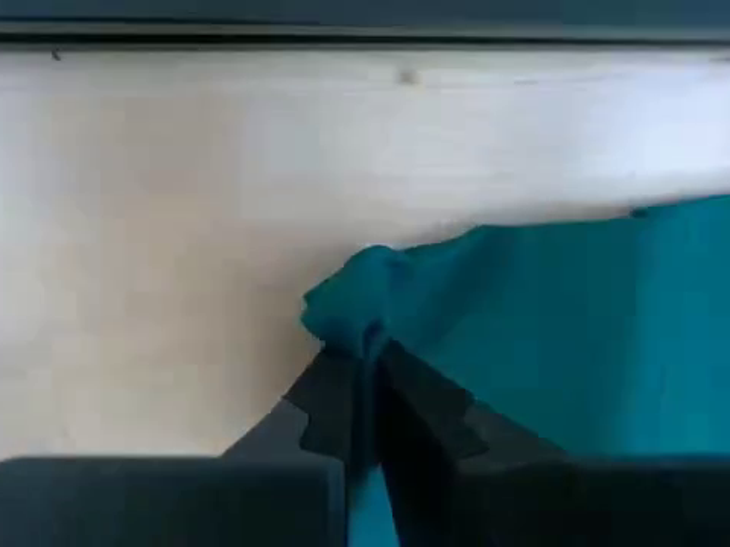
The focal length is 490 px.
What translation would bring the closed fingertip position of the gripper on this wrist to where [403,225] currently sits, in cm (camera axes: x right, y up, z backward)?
(0.9, 3.2, -1.2)

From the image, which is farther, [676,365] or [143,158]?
[676,365]

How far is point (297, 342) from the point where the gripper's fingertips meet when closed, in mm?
18

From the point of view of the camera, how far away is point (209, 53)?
9.6cm

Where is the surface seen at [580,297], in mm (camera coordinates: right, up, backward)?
(61, -7, -145)

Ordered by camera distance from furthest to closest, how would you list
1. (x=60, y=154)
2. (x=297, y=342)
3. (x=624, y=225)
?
(x=624, y=225), (x=297, y=342), (x=60, y=154)

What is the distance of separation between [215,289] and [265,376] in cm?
2.4

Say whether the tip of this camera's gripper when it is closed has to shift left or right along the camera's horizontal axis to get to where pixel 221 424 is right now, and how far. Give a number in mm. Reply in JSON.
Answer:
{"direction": "left", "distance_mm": 34}

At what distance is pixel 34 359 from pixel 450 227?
3.88 inches

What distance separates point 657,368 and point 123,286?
15.6cm

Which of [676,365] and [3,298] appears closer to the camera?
[3,298]

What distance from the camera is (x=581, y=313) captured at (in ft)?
0.479

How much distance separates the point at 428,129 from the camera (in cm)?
12.0

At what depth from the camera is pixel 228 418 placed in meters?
0.112

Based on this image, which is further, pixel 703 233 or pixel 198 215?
pixel 703 233

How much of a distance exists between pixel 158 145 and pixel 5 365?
0.174 feet

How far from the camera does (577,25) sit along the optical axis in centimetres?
12.7

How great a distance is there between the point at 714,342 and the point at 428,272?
11.1cm

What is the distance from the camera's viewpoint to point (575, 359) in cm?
14.7

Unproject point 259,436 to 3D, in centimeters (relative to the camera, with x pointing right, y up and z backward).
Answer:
(-1.4, -2.1, -6.2)

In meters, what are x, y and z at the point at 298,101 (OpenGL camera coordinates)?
(-0.014, 0.037, -0.105)

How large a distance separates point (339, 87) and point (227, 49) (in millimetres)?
25

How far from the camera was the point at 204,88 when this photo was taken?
0.097 metres

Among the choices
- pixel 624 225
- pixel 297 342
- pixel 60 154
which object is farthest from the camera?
pixel 624 225

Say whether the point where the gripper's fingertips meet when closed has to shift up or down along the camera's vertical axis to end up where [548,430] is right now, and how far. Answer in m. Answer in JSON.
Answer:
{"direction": "down", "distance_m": 0.025}

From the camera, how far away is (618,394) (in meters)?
0.155

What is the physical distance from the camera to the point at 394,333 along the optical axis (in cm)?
12.1
